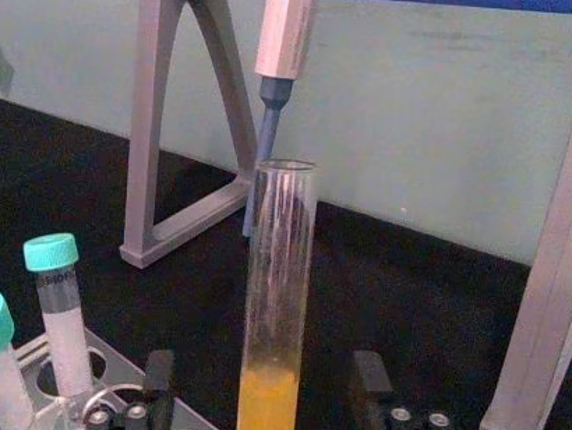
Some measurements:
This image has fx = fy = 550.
Need the farther of the test tube seen at (x=275, y=279) and the spot at pixel (x=64, y=39) from the camera. Format: JSON
Answer:
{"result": "spot at pixel (x=64, y=39)"}
Between the spot at pixel (x=251, y=91) and the test tube seen at (x=275, y=279), what's the distance? In centimeters, please. Format: JSON
Answer:
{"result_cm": 38.3}
What's the camera depth reading for the spot at pixel (x=539, y=425)? In centimeters, please. Format: JSON
Answer:
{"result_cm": 28.6}
The spot at pixel (x=204, y=70) is how far from the spot at pixel (x=64, y=39)? In centimeters, please. Format: JSON
Answer:
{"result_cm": 23.5}
i need the depth for the spot at pixel (x=204, y=70)
In centimeters, please. Format: JSON
Answer:
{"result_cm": 54.3}
